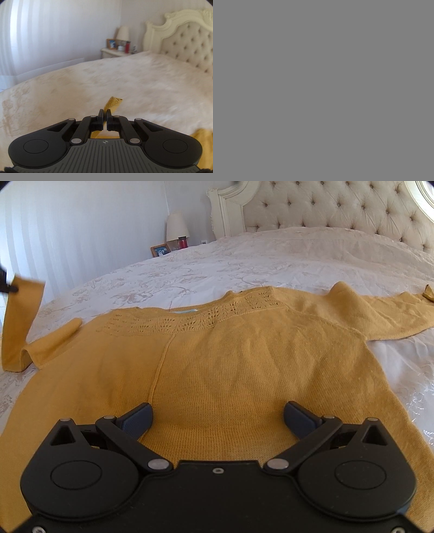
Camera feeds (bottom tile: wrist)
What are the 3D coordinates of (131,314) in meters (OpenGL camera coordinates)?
(-0.145, 0.073, -0.304)

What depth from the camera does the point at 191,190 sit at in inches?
48.50

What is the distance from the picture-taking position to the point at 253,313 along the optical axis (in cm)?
23.5

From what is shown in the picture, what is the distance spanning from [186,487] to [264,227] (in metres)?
1.400

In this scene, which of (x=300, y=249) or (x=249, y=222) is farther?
(x=249, y=222)

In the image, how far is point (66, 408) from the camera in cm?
13.9

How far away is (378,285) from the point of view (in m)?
0.313

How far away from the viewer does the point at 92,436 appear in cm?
7.4

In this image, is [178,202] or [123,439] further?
[178,202]

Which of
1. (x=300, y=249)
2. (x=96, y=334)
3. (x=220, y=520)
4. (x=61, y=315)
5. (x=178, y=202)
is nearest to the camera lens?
(x=220, y=520)

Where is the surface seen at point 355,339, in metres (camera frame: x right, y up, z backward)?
(0.132, 0.019, -0.165)

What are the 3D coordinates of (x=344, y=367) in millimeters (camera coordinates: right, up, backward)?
(96, -7, -135)

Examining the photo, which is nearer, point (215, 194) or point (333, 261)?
point (333, 261)

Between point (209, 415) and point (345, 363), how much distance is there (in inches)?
4.42

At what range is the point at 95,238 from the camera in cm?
107.2

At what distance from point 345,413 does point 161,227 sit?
6.379 ft

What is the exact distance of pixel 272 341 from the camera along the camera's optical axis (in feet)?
0.585

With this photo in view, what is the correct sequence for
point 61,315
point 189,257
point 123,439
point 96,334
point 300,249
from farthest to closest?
1. point 189,257
2. point 300,249
3. point 61,315
4. point 96,334
5. point 123,439

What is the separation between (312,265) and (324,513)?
545mm

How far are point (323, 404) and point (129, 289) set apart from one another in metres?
0.505

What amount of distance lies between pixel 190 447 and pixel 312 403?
80mm

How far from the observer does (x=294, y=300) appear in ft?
0.871

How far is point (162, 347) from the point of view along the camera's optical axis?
201 millimetres
